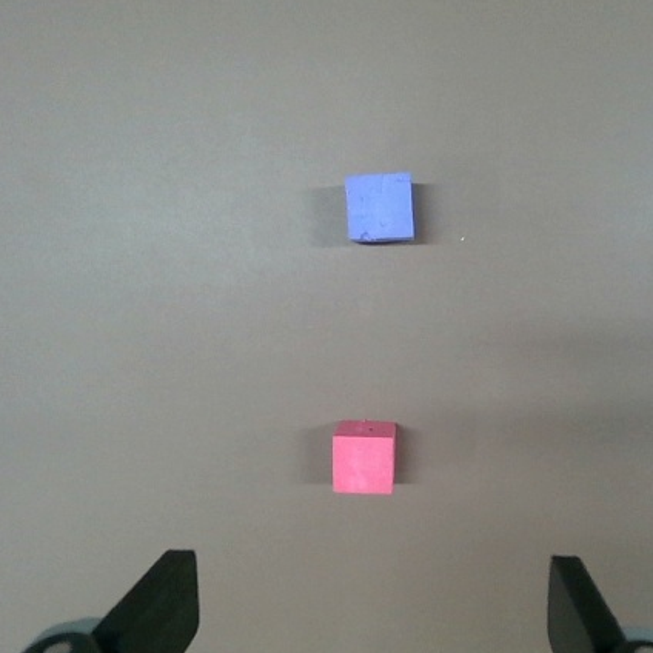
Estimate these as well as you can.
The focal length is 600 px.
1. If this photo were flipped upside down, would the purple-blue cube located at (381, 199) appear above the pinkish-red cube located at (364, 445)?
no
2. For a loop over y counting down from height-1 in top-left-origin pixel coordinates, which is reached first, the pinkish-red cube located at (364, 445) or the purple-blue cube located at (381, 199)?
the pinkish-red cube
